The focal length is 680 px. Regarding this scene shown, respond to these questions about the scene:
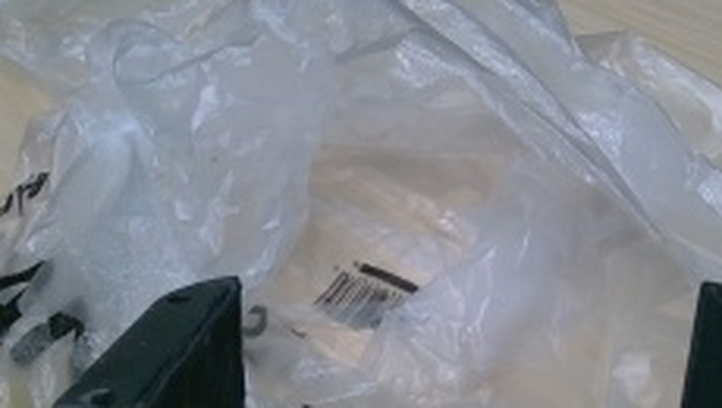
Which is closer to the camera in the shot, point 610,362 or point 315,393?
point 315,393

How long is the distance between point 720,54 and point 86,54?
0.986 ft

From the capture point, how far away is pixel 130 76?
20.9 centimetres

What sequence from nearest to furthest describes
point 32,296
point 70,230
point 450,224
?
point 32,296, point 70,230, point 450,224

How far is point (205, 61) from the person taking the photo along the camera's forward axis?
0.198 m

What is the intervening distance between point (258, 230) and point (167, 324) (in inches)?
4.69

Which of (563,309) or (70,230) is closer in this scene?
(70,230)

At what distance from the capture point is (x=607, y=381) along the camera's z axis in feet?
0.669

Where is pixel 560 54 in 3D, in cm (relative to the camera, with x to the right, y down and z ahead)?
(6.2, -4.6, 21.4)

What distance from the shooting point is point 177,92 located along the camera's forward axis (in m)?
0.198

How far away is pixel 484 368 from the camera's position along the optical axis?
0.203 metres

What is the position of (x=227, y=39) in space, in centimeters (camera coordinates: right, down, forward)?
(-3.9, -4.8, 21.0)

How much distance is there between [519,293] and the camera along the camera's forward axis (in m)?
0.213

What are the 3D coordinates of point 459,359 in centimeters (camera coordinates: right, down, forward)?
(3.0, 4.7, 20.1)

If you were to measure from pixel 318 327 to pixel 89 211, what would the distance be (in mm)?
81

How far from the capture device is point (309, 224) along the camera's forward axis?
266 mm

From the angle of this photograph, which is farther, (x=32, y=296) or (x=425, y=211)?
(x=425, y=211)

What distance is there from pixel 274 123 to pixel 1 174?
166mm

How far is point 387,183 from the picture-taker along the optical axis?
27.6 centimetres

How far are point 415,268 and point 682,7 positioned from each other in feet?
0.830

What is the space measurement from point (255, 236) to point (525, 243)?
8.5 centimetres

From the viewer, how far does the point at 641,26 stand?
37.4cm

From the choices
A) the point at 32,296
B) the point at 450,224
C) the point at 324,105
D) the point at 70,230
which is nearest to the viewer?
the point at 32,296
